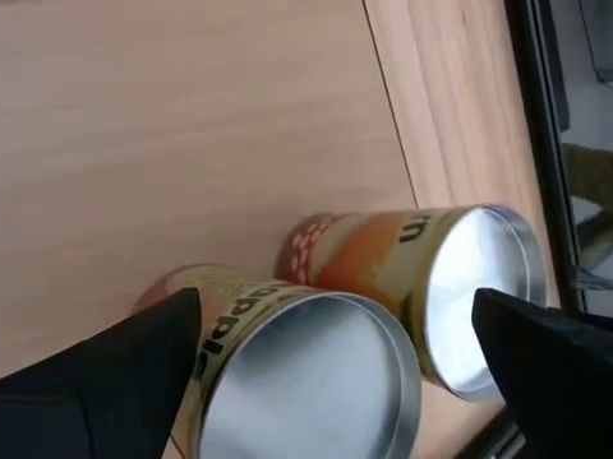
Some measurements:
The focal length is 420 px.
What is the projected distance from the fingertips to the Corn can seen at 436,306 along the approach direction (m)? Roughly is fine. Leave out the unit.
0.02
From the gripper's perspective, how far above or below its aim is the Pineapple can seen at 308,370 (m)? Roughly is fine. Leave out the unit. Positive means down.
0.02
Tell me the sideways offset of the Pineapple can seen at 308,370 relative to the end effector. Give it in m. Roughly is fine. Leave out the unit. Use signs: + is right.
-0.01
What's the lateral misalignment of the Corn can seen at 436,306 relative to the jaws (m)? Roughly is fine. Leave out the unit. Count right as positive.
0.03
